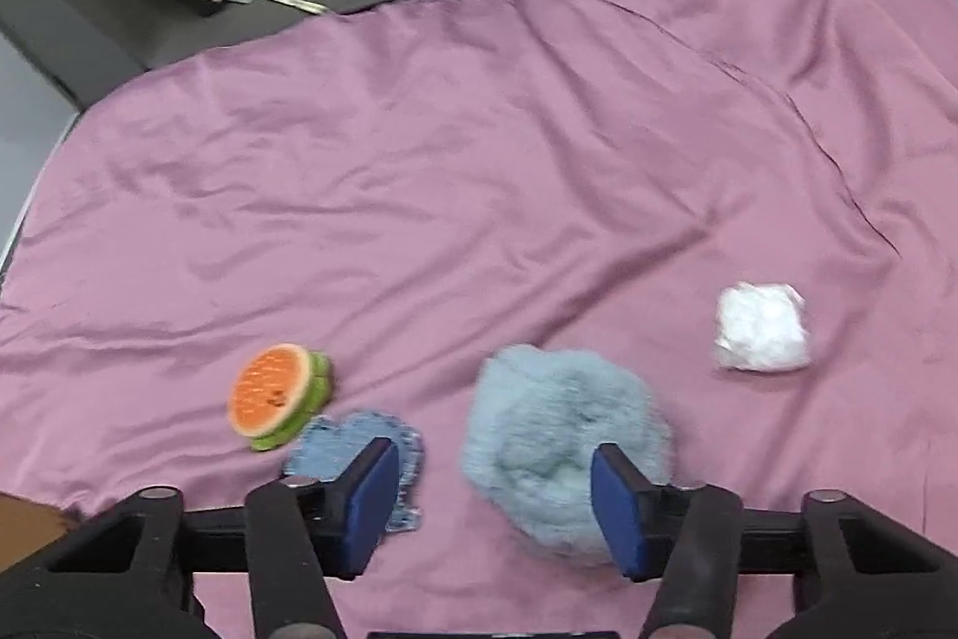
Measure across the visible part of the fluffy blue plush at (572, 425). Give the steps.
Physical size ≈ 7.1 cm
Endpoints: (505, 514), (618, 367)
Size in the image = sqrt((618 - 505)^2 + (514 - 367)^2) = 185 px
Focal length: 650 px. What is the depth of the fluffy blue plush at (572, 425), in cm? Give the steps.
Distance = focal length * physical size / size in the image = 650 * 7.1 / 185 = 24.9 cm
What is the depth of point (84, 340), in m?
0.443
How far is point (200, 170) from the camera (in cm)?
47.5
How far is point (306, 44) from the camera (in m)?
0.499
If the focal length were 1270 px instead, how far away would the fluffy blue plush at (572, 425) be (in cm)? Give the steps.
Distance = focal length * physical size / size in the image = 1270 * 7.1 / 185 = 48.7 cm
